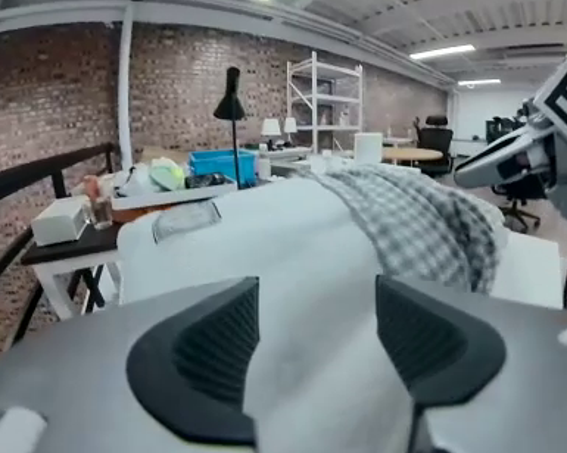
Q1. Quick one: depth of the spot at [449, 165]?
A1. about 262.5 centimetres

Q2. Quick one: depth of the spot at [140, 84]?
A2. about 201.5 centimetres

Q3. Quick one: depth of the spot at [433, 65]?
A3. about 366.3 centimetres

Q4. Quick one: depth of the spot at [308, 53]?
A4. about 276.0 centimetres

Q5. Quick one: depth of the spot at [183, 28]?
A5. about 193.8 centimetres

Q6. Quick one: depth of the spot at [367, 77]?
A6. about 342.5 centimetres

